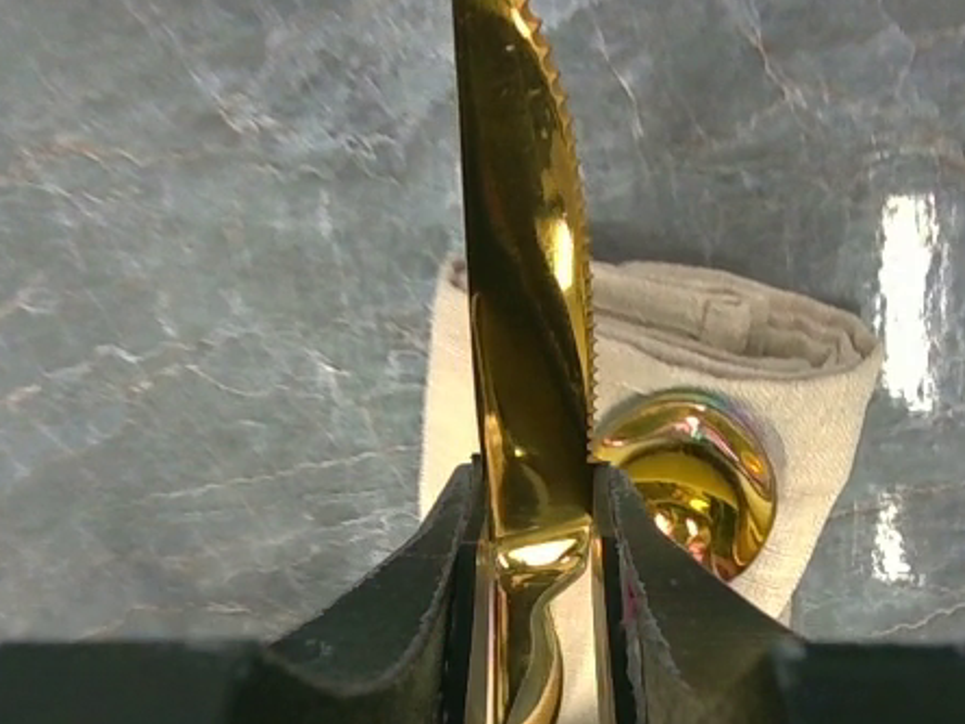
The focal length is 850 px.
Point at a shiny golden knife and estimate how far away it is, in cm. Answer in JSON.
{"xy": [522, 185], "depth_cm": 10.9}
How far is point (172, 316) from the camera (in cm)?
22.2
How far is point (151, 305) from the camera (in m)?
0.223
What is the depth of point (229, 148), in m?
0.204
